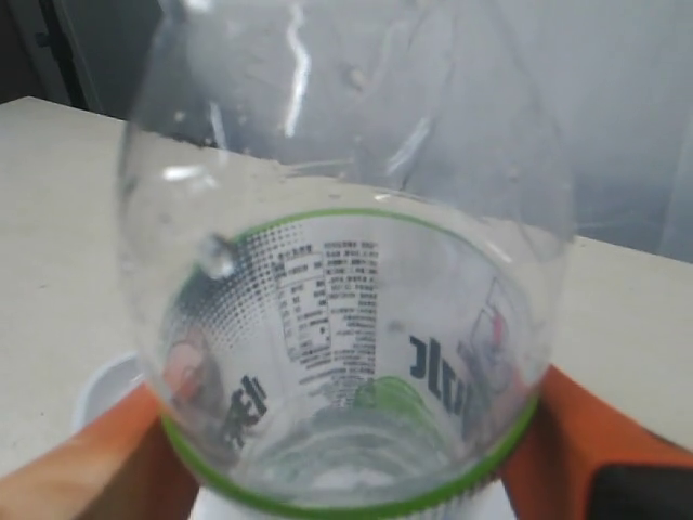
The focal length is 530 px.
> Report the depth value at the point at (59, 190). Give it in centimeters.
around 51.5 cm
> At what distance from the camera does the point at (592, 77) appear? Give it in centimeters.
around 35.7 cm
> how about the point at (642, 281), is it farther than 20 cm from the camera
yes
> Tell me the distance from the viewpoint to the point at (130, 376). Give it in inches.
around 11.3 in
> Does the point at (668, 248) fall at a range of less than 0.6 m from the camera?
yes
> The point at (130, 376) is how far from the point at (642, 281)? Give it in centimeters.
around 29.6 cm
